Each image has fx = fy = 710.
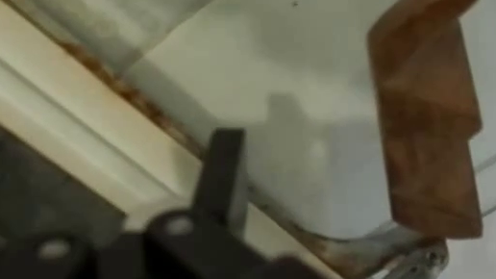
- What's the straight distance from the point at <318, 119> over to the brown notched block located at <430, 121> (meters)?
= 0.070
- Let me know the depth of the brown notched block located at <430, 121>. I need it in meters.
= 0.163
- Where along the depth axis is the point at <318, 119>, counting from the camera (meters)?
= 0.230
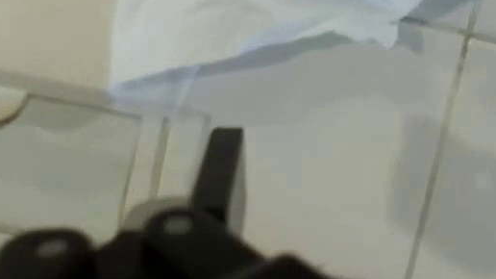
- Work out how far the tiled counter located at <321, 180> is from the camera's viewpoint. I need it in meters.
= 0.291
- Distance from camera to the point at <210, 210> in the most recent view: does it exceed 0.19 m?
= Nope.
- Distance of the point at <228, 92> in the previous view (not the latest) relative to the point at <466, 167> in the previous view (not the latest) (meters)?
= 0.079
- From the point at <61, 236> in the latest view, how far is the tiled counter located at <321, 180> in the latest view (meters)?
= 0.186
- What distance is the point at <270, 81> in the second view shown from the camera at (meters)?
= 0.280
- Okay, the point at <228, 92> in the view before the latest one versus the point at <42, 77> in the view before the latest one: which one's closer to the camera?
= point at <42, 77> in the view before the latest one
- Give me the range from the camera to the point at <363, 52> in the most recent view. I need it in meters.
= 0.279
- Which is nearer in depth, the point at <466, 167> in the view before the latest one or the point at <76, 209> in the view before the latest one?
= point at <466, 167> in the view before the latest one
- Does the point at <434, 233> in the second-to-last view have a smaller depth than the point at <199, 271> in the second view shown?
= Nope.
